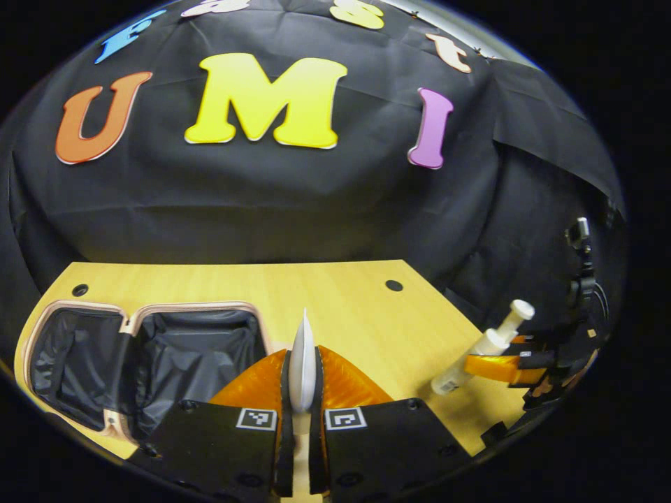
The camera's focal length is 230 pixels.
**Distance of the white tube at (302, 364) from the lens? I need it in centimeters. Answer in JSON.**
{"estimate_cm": 10.6}

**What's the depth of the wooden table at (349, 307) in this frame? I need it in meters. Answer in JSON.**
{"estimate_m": 0.475}

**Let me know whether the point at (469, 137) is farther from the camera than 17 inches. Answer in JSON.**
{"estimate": true}

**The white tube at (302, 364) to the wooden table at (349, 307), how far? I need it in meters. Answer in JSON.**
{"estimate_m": 0.379}

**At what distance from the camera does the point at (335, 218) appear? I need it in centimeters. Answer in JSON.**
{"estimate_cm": 56.0}

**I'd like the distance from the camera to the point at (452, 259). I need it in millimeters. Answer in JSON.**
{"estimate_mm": 802}

